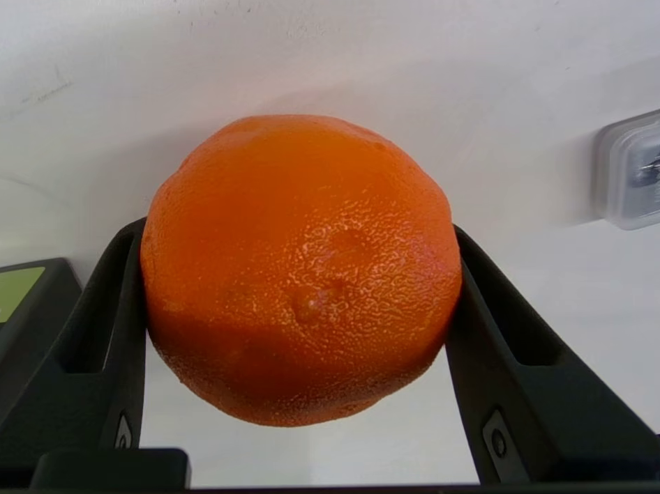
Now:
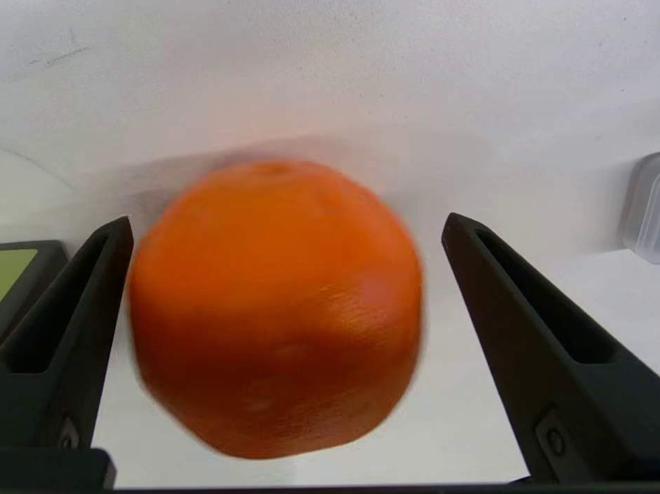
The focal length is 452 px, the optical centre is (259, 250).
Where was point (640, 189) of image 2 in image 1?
[602, 159]
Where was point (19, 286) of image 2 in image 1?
[28, 299]
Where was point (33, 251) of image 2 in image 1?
[41, 269]
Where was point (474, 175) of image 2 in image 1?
[439, 162]
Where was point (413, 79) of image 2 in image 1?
[366, 79]
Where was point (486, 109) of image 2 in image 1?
[440, 98]
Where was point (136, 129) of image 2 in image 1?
[122, 149]
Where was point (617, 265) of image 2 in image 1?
[595, 235]
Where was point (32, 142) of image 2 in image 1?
[32, 170]
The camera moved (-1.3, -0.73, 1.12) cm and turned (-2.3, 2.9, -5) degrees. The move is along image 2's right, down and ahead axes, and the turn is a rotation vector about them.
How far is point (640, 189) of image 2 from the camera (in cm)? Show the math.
Match in image 1: (602, 159)
Lens distortion: small
With the camera's turn undone = (602, 159) rotated by (2.3, -2.9, 5) degrees = (577, 172)
Disparity in x = 577 - 640 = -63 px
Pixels from centre = 577 - 259 = 318 px
Depth = (focal length * move right - pixels from centre * move ahead) / disparity = (452 * (-1.3) - 318 * 1.12) / (-63) = (-587.6 - 356.16) / (-63) = -943.76 / (-63) = 15.0 cm
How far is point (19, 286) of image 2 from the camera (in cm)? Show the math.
Match in image 1: (28, 299)
Lens distortion: small
With the camera's turn undone = (28, 299) rotated by (2.3, -2.9, 5) degrees = (-4, 260)
Disparity in y = 260 - 286 = -26 px
Pixels from centre = 260 - 250 = 10 px
Depth = (focal length * move down - pixels from centre * move ahead) / disparity = (452 * (-0.73) - 10 * 1.12) / (-26) = (-329.96 - 11.2) / (-26) = -341.16 / (-26) = 13.1 cm
